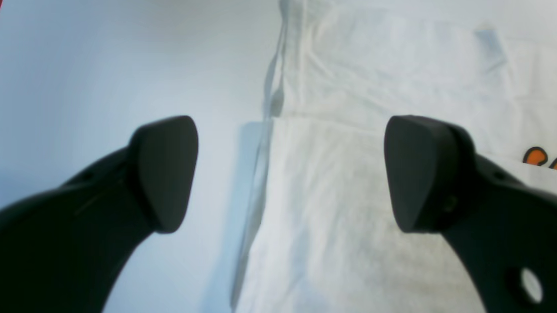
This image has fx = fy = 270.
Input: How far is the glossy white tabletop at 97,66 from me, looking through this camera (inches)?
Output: 10 inches
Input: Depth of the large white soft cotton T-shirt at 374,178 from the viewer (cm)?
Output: 24 centimetres
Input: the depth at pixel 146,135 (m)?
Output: 0.08 metres
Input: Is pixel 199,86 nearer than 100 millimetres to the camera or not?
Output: Nope
